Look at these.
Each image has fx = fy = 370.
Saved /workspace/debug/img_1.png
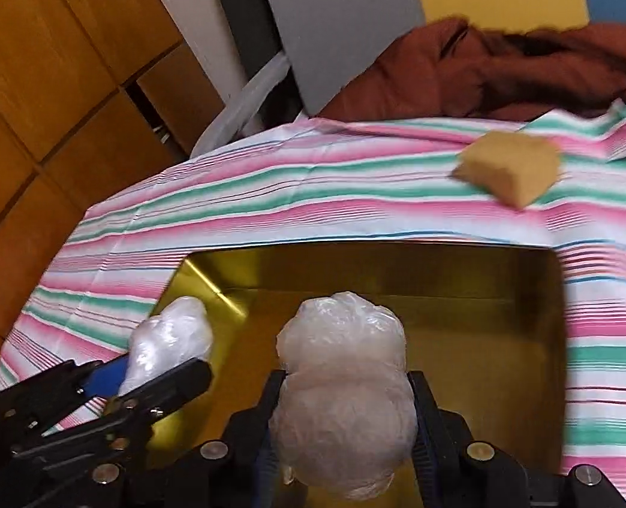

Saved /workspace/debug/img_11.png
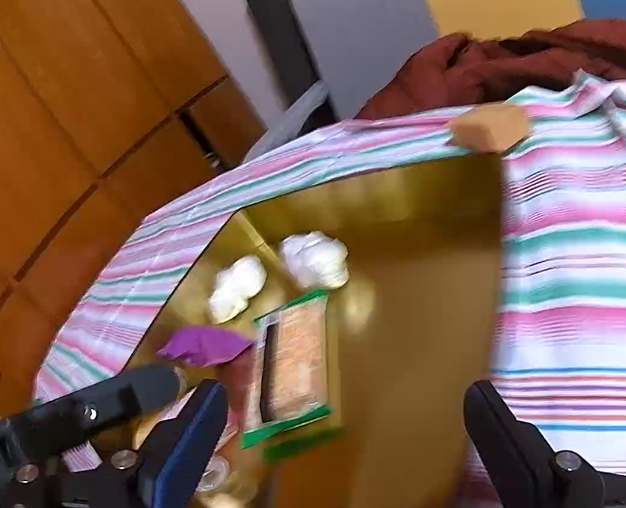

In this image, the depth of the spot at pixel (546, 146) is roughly 271 mm.
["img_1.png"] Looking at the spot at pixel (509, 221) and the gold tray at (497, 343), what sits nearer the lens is the gold tray at (497, 343).
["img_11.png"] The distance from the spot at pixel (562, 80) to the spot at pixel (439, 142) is 241 mm.
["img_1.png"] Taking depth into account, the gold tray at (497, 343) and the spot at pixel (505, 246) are 57 mm apart.
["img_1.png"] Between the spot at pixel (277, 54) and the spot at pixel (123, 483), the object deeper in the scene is the spot at pixel (277, 54).
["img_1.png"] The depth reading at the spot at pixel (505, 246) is 165 mm.
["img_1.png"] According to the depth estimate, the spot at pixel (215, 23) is 1105 mm from the camera.
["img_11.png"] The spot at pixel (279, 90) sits 1396 mm from the camera.
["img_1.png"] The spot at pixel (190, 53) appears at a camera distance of 1195 mm.
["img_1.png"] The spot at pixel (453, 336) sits 198 mm from the camera.
